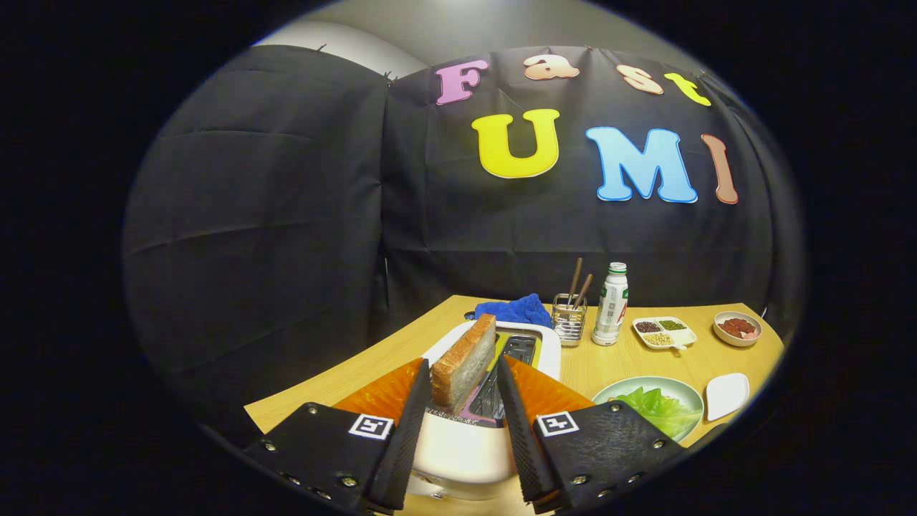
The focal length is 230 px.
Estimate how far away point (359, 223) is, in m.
0.857
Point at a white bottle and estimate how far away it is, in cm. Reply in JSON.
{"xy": [612, 302], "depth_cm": 40.4}
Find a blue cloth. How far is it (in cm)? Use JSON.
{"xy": [524, 310], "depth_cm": 52.1}
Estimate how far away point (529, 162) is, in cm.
65.8
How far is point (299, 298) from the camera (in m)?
0.665
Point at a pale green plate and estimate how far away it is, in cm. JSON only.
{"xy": [619, 388], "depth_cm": 26.0}
